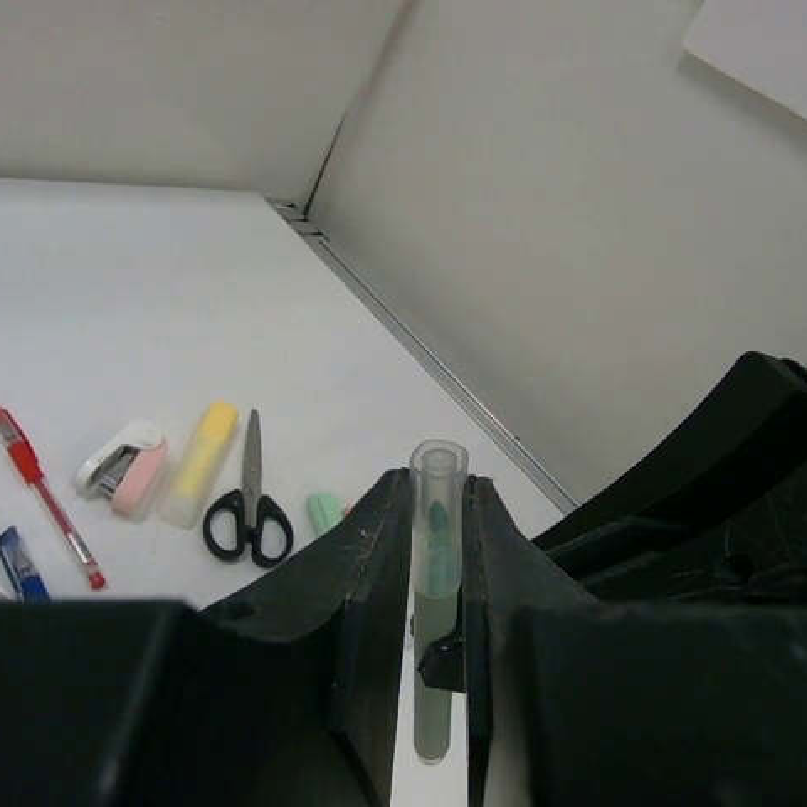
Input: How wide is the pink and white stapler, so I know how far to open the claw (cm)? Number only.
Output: 4.1
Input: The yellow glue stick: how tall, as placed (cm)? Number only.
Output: 1.7
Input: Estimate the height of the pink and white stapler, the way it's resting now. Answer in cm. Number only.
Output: 2.5
